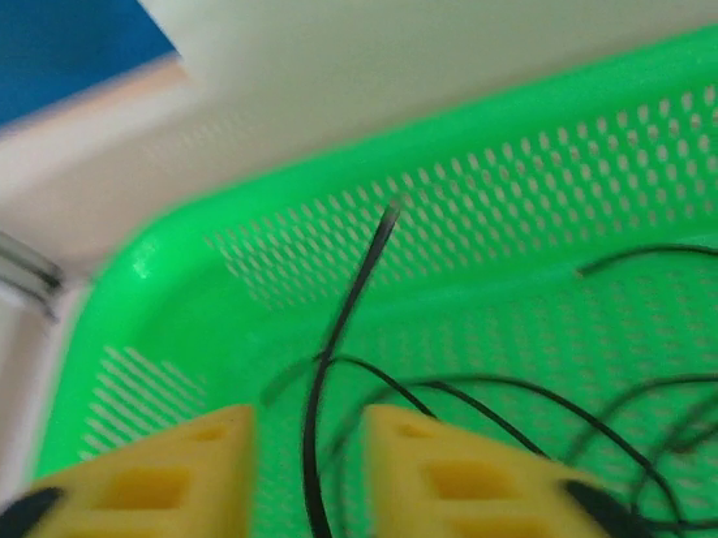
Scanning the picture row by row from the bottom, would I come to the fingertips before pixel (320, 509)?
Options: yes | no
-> no
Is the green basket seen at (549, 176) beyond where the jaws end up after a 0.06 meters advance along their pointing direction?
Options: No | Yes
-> Yes
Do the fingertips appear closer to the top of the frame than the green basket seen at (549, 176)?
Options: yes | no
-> no
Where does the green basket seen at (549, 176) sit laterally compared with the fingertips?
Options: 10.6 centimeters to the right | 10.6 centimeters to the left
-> 10.6 centimeters to the right
